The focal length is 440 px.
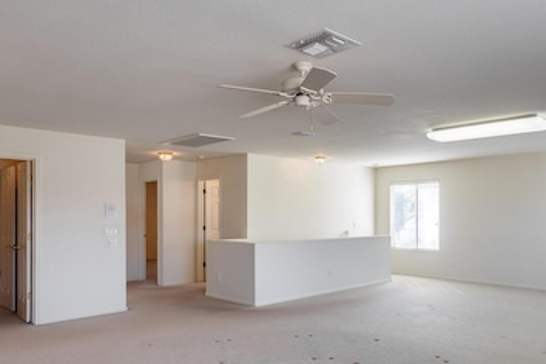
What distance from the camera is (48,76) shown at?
12.4 feet

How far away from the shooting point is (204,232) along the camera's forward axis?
368 inches

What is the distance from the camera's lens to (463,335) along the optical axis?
474cm

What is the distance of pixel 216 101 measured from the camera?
446cm

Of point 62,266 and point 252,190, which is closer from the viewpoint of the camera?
point 62,266

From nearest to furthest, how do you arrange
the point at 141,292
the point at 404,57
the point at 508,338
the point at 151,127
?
1. the point at 404,57
2. the point at 508,338
3. the point at 151,127
4. the point at 141,292

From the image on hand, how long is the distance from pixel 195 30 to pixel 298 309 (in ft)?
14.8

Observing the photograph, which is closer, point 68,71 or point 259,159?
point 68,71

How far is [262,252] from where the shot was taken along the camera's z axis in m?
6.70

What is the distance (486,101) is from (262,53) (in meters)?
2.55

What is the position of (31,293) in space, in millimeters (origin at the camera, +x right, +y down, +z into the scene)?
(-3060, 1445, 5718)

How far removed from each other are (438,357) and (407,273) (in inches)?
235

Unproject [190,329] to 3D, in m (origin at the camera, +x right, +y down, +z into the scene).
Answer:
(-0.98, 1.77, 5.20)

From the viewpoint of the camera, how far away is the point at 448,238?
9.05 meters

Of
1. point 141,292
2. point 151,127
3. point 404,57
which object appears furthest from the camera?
point 141,292

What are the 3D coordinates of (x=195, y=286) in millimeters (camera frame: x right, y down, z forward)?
(-1512, 2066, 8607)

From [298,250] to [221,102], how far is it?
11.4 ft

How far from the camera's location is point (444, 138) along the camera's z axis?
6.11 metres

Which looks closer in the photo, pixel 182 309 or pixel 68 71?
pixel 68 71

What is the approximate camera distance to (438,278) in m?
9.13

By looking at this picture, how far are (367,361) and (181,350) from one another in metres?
1.86

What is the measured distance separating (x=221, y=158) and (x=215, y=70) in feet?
17.2

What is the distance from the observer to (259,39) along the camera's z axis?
295 centimetres
